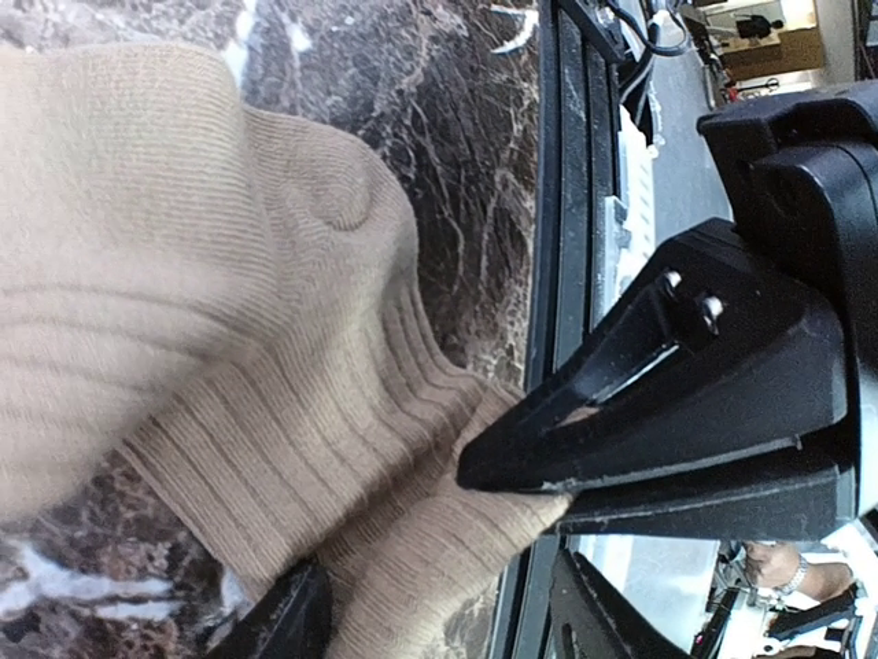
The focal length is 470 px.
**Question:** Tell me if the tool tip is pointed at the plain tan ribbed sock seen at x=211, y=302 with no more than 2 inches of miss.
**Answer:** nope

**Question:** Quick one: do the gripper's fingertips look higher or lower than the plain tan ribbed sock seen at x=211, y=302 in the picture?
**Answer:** lower

